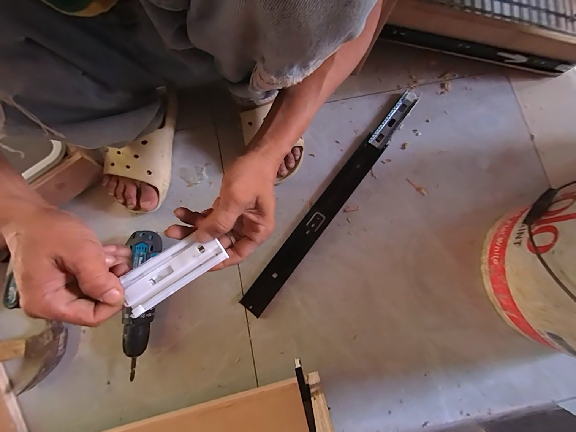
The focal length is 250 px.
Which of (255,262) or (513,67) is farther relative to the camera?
(513,67)

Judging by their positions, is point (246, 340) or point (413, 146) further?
point (413, 146)

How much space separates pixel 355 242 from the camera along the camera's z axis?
18.23 inches

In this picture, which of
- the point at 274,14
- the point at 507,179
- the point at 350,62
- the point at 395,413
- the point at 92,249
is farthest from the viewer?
the point at 507,179

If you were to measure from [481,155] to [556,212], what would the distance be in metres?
0.185

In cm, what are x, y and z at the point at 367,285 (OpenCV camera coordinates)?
(14.0, 12.2, 44.5)

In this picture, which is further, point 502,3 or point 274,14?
point 502,3

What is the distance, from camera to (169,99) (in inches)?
18.74

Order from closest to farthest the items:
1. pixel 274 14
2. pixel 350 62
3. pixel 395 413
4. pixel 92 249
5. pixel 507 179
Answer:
pixel 274 14 → pixel 92 249 → pixel 350 62 → pixel 395 413 → pixel 507 179

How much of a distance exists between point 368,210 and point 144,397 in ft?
1.646

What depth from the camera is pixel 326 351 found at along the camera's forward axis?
0.431m

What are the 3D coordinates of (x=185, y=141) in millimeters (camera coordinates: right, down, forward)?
(-202, -147, 503)

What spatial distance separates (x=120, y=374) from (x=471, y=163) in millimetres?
739

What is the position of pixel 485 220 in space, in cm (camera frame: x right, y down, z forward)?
(36.3, 0.9, 46.5)

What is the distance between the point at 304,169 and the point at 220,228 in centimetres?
28.5

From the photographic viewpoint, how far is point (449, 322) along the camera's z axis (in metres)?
0.425

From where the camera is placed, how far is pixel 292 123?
28.2cm

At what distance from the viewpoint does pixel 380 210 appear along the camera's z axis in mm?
474

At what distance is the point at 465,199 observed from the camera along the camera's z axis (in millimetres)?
476

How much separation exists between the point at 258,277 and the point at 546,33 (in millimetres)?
664

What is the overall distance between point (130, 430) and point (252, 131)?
19.84 inches

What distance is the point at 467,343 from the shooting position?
1.388ft

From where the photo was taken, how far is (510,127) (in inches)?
20.29
